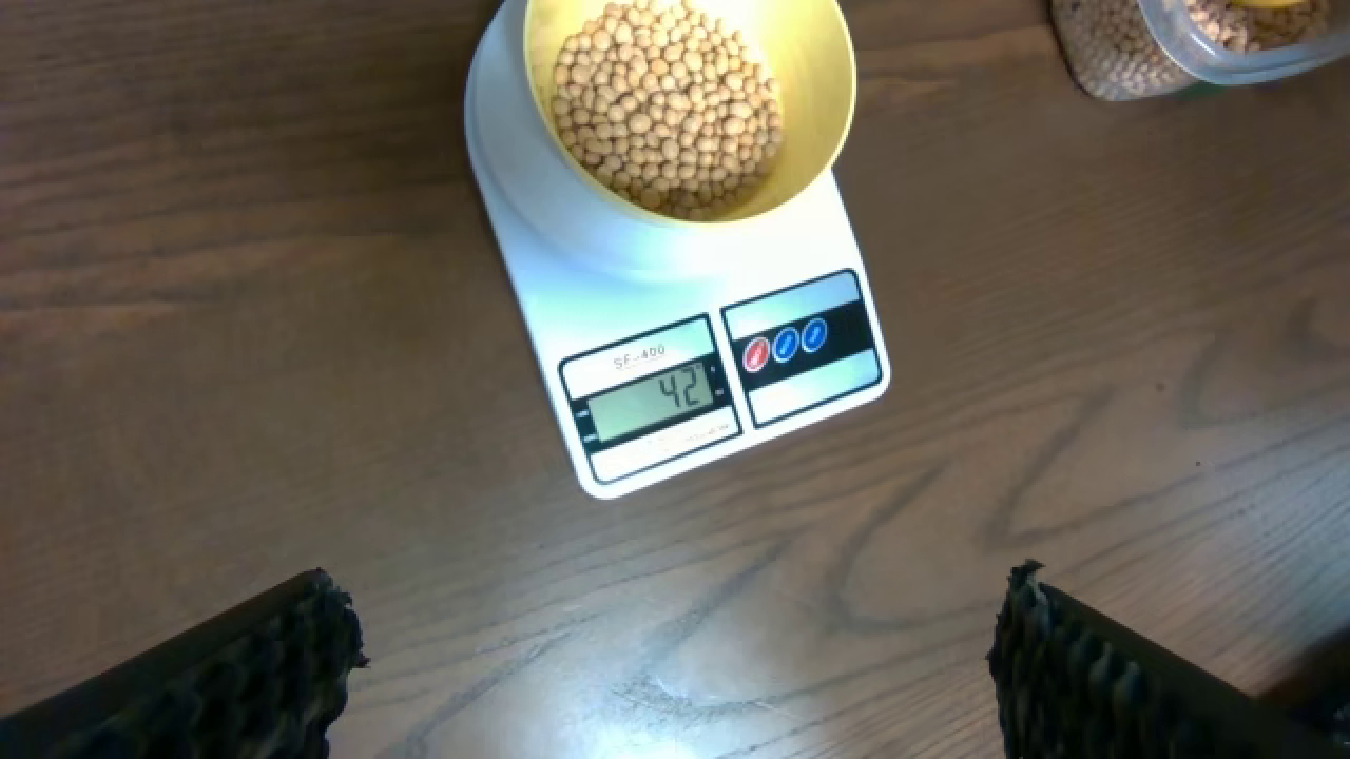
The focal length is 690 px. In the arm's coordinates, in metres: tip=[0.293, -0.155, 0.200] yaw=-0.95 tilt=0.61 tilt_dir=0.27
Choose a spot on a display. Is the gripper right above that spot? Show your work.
Display: pixel (663, 397)
Spot straight below the gripper: (563, 510)
Error right in the picture ~ 0.039 m
Error up in the picture ~ 0.049 m
Picture right, in the arm's axes = (cos(yaw), sin(yaw)) = (cos(-0.95), sin(-0.95)) = (0.582, -0.813)
Picture up, in the arm's axes = (-sin(yaw), cos(yaw)) = (0.813, 0.582)
Move = error right * picture right + error up * picture up = 0.039 * (0.582, -0.813) + 0.049 * (0.813, 0.582) = (0.063, -0.003) m
Target = tip + move = (0.293, -0.155) + (0.063, -0.003) = (0.356, -0.158) m
Distance to move = sqrt(0.063**2 + (-0.003)**2) = 0.063 m
Lined up (within 0.02 m)? 0.063 >= 0.02, so no
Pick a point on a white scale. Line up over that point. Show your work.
White scale: pixel (705, 329)
Spot straight below the gripper: (563, 510)
Error right in the picture ~ 0.056 m
Error up in the picture ~ 0.078 m
Picture right, in the arm's axes = (cos(yaw), sin(yaw)) = (cos(-0.95), sin(-0.95)) = (0.582, -0.813)
Picture up, in the arm's axes = (-sin(yaw), cos(yaw)) = (0.813, 0.582)
Move = error right * picture right + error up * picture up = 0.056 * (0.582, -0.813) + 0.078 * (0.813, 0.582) = (0.096, 0.000) m
Target = tip + move = (0.293, -0.155) + (0.096, 0.000) = (0.389, -0.155) m
Distance to move = sqrt(0.096**2 + 0.000**2) = 0.096 m
Lined up before the move (within 0.02 m)? 0.096 >= 0.02, so no
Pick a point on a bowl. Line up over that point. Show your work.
Bowl: pixel (794, 39)
Spot straight below the gripper: (563, 510)
Error right in the picture ~ 0.078 m
Error up in the picture ~ 0.186 m
Picture right, in the arm's axes = (cos(yaw), sin(yaw)) = (cos(-0.95), sin(-0.95)) = (0.582, -0.813)
Picture up, in the arm's axes = (-sin(yaw), cos(yaw)) = (0.813, 0.582)
Move = error right * picture right + error up * picture up = 0.078 * (0.582, -0.813) + 0.186 * (0.813, 0.582) = (0.197, 0.045) m
Target = tip + move = (0.293, -0.155) + (0.197, 0.045) = (0.490, -0.110) m
Distance to move = sqrt(0.197**2 + 0.045**2) = 0.202 m
Lined up before the move (within 0.02 m)? 0.202 >= 0.02, so no
